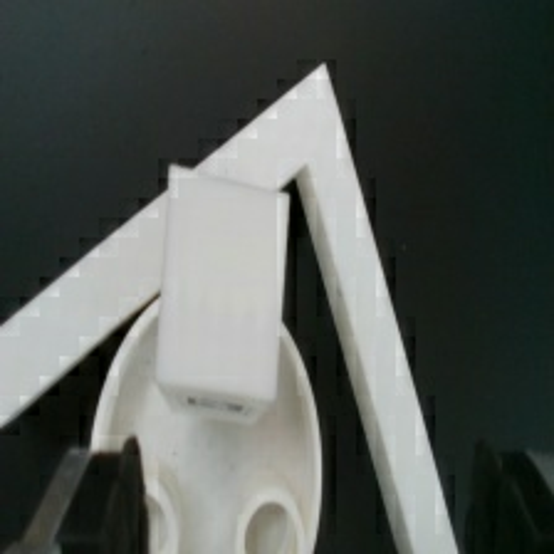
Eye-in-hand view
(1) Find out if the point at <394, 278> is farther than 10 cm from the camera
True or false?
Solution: true
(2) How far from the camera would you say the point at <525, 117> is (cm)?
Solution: The z-distance from the camera to the point at <525, 117> is 23.3 cm.
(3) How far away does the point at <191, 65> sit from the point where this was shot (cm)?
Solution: From the lens, the point at <191, 65> is about 20.3 cm away.
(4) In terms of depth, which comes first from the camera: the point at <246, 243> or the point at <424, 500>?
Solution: Out of the point at <246, 243> and the point at <424, 500>, closest to the camera is the point at <246, 243>.
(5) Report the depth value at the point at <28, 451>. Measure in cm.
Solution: The distance between the camera and the point at <28, 451> comes out to 18.9 cm.
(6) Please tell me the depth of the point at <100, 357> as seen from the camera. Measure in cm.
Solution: The range from the camera to the point at <100, 357> is 19.4 cm.
